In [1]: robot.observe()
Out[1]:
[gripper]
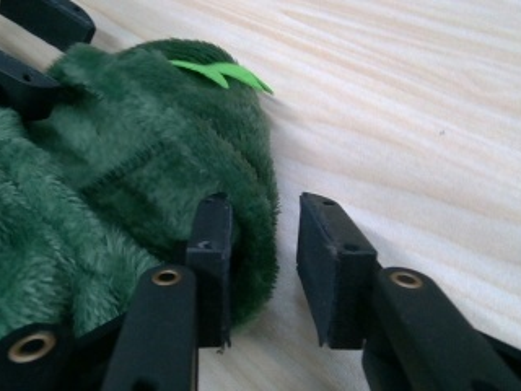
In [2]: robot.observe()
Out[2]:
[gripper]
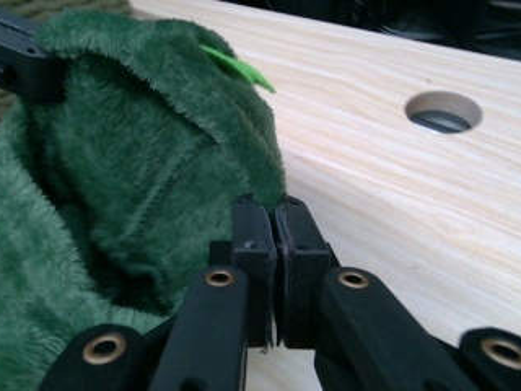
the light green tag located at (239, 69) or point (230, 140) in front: point (230, 140)
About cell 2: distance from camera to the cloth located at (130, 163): 13cm
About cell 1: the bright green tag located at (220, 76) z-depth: 12cm
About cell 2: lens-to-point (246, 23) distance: 40cm
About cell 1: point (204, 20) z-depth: 19cm
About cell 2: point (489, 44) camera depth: 139cm
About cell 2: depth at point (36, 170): 13cm
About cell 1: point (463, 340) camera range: 6cm
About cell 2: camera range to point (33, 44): 11cm
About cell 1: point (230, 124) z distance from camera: 10cm
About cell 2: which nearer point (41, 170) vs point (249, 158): point (249, 158)
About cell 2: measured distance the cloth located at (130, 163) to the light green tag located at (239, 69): 5cm
